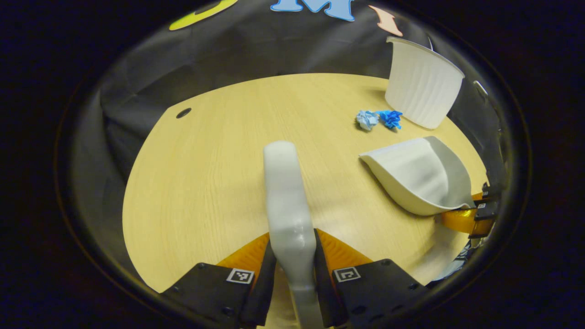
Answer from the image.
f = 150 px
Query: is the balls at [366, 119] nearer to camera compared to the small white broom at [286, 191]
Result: No.
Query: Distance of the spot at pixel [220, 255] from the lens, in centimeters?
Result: Roughly 13.2 cm.
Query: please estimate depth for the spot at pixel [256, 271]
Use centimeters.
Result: Roughly 7.0 cm.
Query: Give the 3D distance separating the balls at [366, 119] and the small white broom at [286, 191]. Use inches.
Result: Roughly 8.6 in.
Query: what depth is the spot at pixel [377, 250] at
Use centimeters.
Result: Roughly 13.0 cm.
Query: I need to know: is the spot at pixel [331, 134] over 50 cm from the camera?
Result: No.
